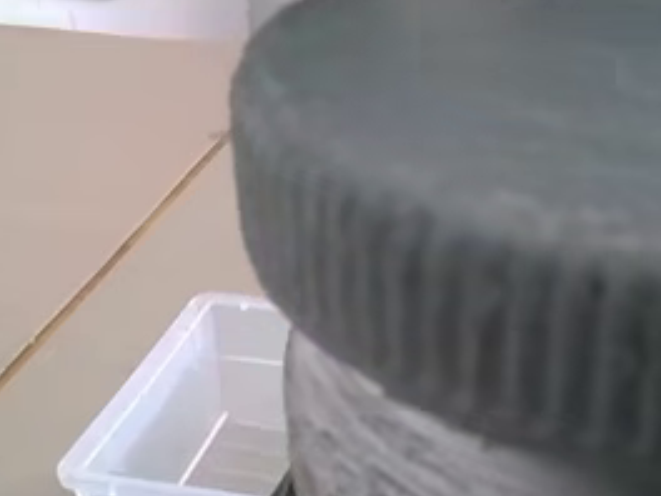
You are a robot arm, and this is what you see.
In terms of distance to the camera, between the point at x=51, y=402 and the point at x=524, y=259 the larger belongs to the point at x=51, y=402.
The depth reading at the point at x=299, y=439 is 62 mm.
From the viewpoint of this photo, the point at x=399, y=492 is 57 mm away.
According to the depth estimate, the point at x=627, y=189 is 49 mm from the camera.
